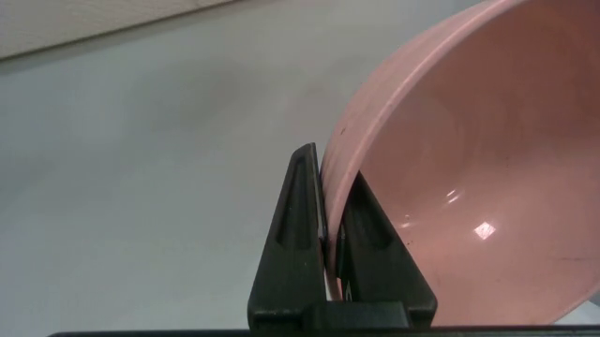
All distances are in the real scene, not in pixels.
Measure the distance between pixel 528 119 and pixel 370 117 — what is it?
0.101 m

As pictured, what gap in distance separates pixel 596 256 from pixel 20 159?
0.238 meters

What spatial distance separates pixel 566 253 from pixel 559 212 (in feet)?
0.061

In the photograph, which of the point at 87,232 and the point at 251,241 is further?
the point at 251,241

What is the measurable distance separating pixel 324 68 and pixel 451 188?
0.300 ft

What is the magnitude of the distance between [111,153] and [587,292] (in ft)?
0.698

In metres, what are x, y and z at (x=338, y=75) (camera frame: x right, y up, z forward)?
(0.024, 0.056, 0.179)

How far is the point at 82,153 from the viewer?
0.405 ft

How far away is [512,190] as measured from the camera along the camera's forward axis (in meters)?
0.147

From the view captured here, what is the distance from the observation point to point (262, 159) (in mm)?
183

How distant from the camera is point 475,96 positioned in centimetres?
12.9

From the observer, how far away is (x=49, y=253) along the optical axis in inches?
5.51

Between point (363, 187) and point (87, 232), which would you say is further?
point (87, 232)

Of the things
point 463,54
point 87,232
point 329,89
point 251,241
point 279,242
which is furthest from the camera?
point 251,241

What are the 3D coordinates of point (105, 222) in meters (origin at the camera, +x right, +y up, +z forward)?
(-0.093, -0.025, 0.147)

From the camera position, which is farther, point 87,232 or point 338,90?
point 338,90

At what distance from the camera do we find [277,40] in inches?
5.68

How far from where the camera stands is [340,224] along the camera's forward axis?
0.270 feet

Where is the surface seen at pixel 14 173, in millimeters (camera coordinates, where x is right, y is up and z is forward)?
(-107, -1, 115)

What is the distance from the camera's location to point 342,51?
170 mm

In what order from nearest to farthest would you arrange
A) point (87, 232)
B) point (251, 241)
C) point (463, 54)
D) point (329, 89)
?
point (463, 54)
point (87, 232)
point (329, 89)
point (251, 241)

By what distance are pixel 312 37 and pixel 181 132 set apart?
79 millimetres

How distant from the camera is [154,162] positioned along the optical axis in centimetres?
14.4
